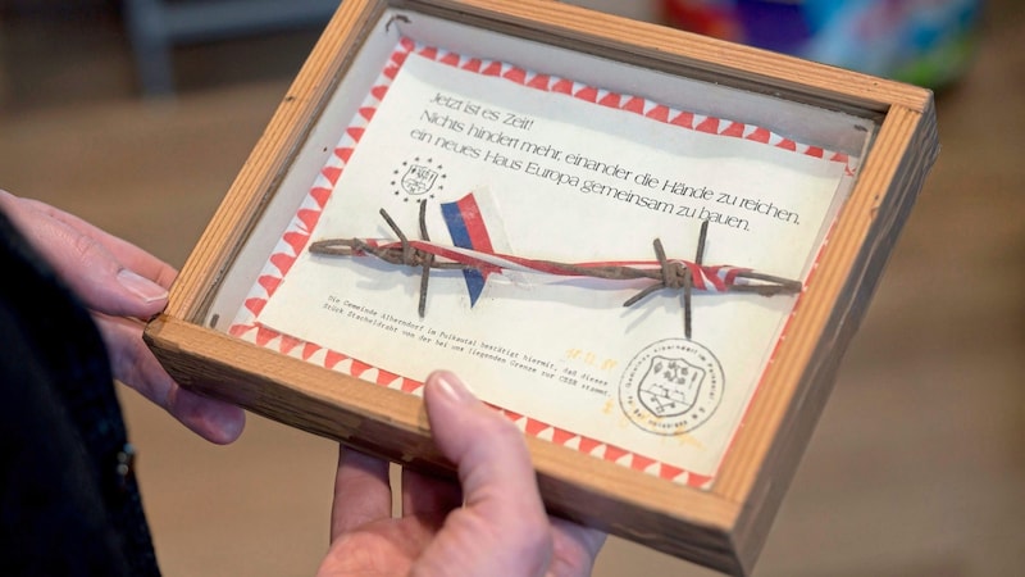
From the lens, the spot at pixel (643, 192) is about 67.5 cm away.
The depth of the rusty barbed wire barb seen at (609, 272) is 65.0 cm.
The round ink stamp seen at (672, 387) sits 62.5 cm from the camera.
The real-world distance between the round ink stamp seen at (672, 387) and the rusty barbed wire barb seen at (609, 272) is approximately 5.4 cm.
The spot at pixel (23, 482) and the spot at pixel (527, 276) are 21.0 cm apart.
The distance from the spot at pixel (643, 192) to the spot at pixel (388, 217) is 10.2 cm.
